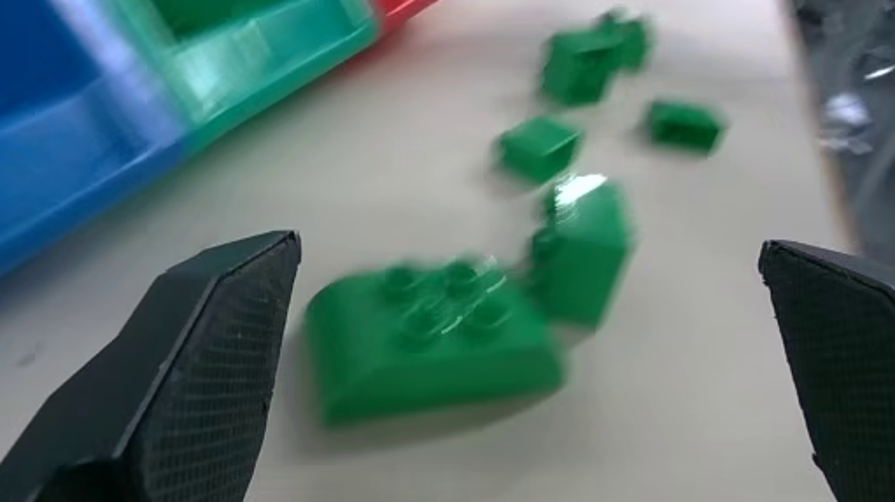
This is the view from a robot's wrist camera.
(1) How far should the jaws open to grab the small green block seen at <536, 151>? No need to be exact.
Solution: 0.03 metres
